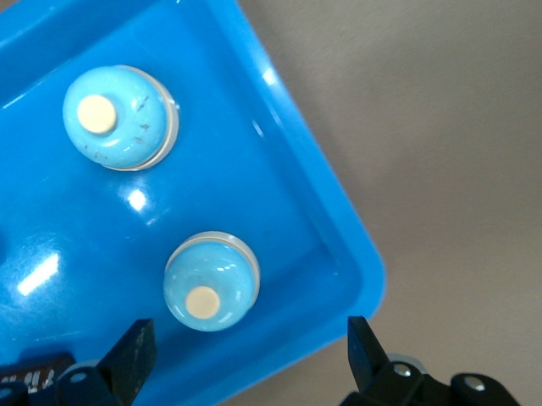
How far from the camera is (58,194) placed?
22.1 centimetres

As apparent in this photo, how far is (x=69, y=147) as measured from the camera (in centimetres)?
21.6

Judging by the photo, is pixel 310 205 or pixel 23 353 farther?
pixel 23 353

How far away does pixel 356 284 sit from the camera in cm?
20.8

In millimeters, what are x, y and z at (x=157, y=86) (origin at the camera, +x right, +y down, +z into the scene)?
(-69, -71, 195)

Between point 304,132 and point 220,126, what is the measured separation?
60 millimetres

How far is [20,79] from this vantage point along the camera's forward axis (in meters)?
0.202

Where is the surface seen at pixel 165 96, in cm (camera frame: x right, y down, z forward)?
(-6.6, -6.6, 19.9)

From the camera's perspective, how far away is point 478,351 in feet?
0.806

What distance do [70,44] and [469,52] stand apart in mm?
252

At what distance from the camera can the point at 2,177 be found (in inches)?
8.61

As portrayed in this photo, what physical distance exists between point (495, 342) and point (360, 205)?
0.150 metres

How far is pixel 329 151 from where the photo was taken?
22.1cm

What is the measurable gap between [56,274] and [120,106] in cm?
13.5

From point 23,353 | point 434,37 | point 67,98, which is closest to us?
point 67,98

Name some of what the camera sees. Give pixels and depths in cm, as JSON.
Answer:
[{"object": "tray", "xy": [85, 228], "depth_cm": 22.5}]

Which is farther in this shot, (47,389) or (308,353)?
(308,353)

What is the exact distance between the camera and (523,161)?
223mm
